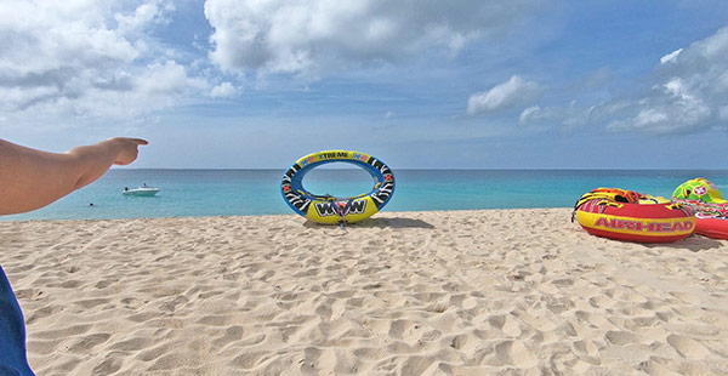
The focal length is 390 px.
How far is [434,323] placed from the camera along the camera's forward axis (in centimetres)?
271

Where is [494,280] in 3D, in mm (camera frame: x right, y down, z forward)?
(1231, 876, 3645)

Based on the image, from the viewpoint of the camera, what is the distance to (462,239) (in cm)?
556

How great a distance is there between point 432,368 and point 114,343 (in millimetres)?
1910

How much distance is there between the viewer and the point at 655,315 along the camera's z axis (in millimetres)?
2887

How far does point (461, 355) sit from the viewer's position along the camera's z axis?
7.53 ft

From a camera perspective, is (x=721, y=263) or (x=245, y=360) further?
(x=721, y=263)

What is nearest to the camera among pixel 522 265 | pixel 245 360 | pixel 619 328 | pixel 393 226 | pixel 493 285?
pixel 245 360

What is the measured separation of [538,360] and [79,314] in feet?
10.2

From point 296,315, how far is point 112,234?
14.4 feet

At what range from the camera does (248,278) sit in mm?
3660

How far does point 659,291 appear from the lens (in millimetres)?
3430

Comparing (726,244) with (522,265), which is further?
(726,244)

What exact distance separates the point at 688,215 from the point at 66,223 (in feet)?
31.9

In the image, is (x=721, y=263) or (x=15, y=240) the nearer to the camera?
(x=721, y=263)

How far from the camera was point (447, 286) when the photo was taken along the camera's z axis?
3.46 m

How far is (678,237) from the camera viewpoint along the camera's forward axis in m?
5.20

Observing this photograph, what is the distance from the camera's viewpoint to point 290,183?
6.89m

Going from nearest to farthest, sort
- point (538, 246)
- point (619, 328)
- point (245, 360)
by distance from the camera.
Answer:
point (245, 360)
point (619, 328)
point (538, 246)

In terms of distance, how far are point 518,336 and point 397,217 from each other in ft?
16.8

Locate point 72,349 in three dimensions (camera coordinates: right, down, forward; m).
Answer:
(-1.73, 0.96, 2.29)

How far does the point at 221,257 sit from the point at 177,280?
34.8 inches

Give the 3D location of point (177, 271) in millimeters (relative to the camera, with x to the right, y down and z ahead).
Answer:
(-1866, 833, 3867)
